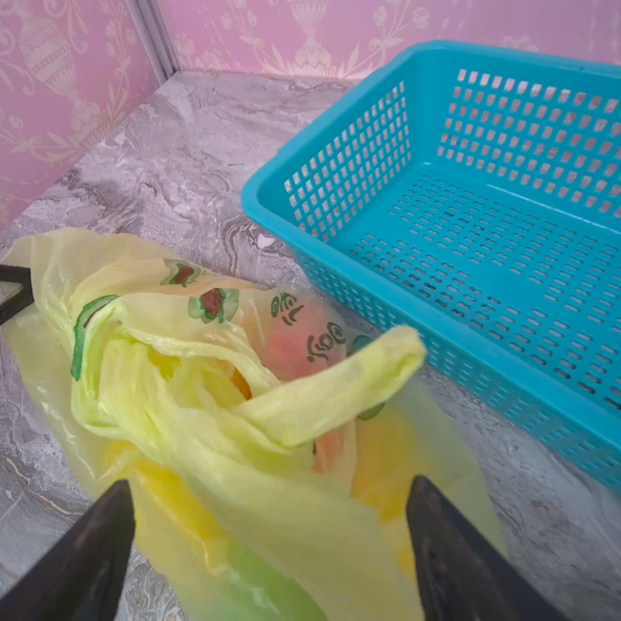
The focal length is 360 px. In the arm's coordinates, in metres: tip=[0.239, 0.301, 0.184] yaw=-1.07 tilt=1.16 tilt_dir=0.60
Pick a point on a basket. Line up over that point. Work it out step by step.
Basket: pixel (533, 205)
Going straight down, the gripper lands at: (323, 557)
Gap right in the picture ≈ 0.224 m
Gap up in the picture ≈ 0.250 m
Picture right, in the arm's axes = (cos(yaw), sin(yaw)) = (cos(-1.07), sin(-1.07)) = (0.480, -0.877)
Picture up, in the arm's axes = (-sin(yaw), cos(yaw)) = (0.877, 0.480)
Move = gap right × picture right + gap up × picture up = 0.224 × (0.480, -0.877) + 0.250 × (0.877, 0.480) = (0.327, -0.076) m
Target = tip + move = (0.239, 0.301) + (0.327, -0.076) = (0.566, 0.225) m
Distance to move = √(0.327² + (-0.076)²) = 0.336 m
Lined up before moving (within 0.02 m)? 0.336 ≥ 0.02, so no
